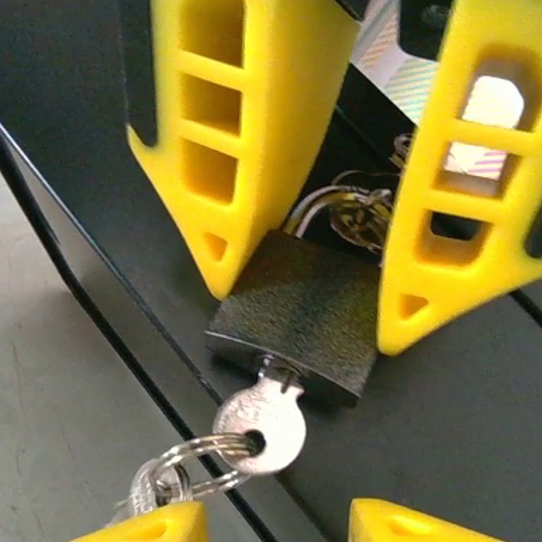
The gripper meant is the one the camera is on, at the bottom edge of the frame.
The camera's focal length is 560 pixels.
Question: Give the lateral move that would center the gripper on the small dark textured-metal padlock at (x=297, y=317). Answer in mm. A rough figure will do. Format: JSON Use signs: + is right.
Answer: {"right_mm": 4}

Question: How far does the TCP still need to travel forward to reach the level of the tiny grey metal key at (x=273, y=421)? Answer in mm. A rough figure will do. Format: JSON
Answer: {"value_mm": 15}

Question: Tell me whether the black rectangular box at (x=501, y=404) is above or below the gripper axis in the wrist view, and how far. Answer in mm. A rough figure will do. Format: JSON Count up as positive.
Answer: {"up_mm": 4}

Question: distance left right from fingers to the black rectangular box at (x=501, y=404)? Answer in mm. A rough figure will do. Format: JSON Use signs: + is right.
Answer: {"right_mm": 49}

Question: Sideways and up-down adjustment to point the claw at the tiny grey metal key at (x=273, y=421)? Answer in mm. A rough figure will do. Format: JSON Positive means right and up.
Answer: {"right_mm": -1, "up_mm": 11}

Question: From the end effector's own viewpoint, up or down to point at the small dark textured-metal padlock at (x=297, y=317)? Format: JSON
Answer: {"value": "up"}

